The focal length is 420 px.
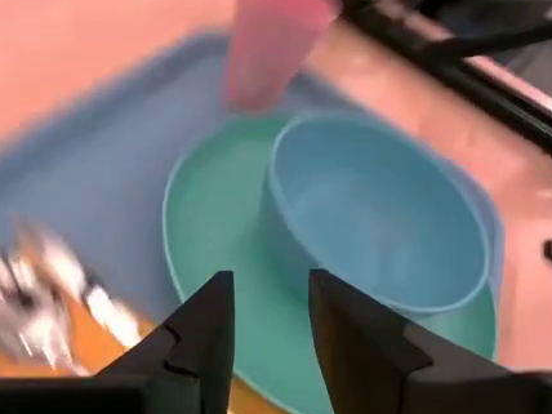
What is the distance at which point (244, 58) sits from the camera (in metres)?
0.357

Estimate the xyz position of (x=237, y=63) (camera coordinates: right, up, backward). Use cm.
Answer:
(-3.4, 12.6, -36.8)

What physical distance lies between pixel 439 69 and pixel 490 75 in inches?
3.10

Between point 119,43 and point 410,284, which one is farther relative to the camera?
point 119,43

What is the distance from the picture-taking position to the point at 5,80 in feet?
0.994

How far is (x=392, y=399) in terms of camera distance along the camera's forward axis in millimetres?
65

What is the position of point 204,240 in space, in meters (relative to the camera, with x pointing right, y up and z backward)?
(-0.050, -0.023, -0.285)

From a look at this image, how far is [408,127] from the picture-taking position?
494 mm

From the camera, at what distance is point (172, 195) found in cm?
29.0

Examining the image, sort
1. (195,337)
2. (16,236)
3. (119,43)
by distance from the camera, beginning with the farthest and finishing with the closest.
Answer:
(119,43), (16,236), (195,337)

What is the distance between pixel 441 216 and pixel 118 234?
214mm

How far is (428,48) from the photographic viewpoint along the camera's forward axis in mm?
602

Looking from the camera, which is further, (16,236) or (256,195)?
(256,195)

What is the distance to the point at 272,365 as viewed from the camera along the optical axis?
0.252 m

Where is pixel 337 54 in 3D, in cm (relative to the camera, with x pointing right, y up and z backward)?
(7.4, 18.8, -52.9)

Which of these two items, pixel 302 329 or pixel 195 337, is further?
pixel 302 329

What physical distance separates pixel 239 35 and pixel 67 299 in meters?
0.251

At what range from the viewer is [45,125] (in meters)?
0.274

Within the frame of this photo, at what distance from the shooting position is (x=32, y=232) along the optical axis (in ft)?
0.798

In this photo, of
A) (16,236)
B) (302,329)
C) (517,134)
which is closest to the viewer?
(16,236)

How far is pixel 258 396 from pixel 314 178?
15.3cm

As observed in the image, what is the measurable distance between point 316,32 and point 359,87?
19.2 centimetres

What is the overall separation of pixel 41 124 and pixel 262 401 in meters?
0.231
